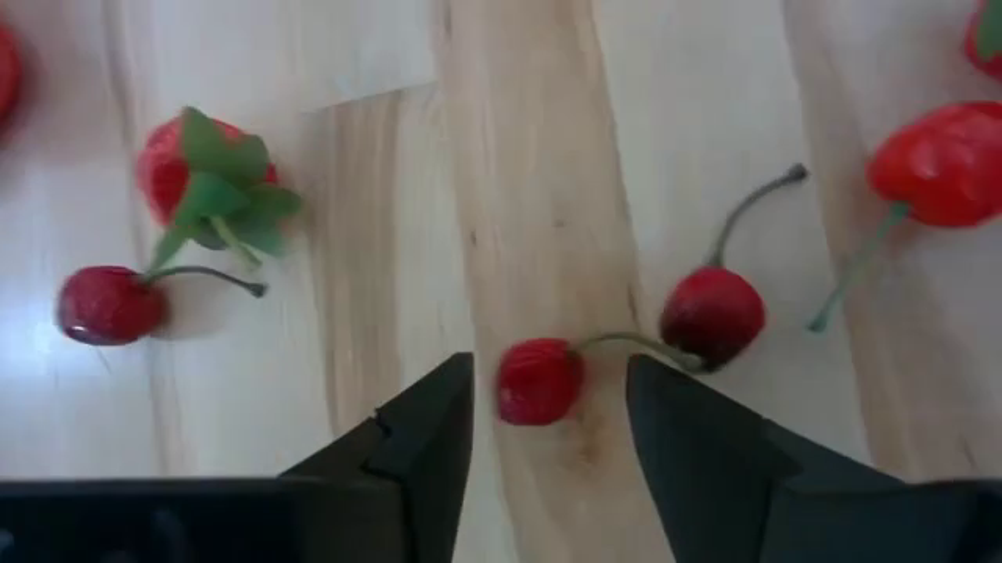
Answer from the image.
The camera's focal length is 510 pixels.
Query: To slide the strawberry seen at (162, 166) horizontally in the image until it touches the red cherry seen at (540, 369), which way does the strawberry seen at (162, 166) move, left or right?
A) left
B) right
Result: B)
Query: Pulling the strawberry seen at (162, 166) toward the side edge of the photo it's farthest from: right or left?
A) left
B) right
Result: B)
